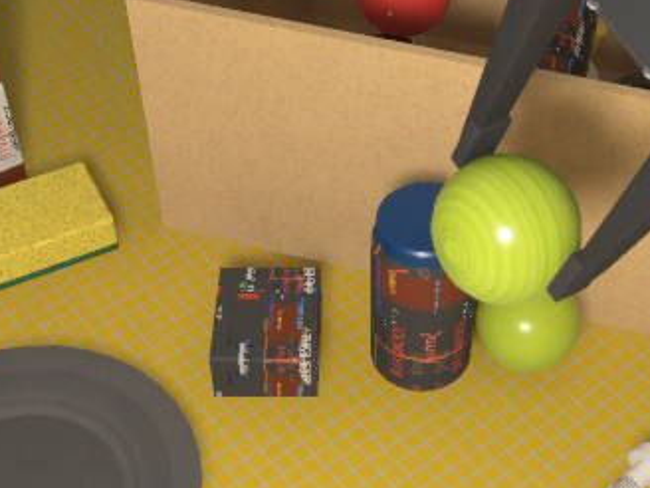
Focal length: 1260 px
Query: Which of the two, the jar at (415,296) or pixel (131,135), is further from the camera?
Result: Pixel (131,135).
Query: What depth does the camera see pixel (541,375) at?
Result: 89.4 centimetres.
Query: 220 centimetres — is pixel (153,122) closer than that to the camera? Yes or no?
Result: Yes.
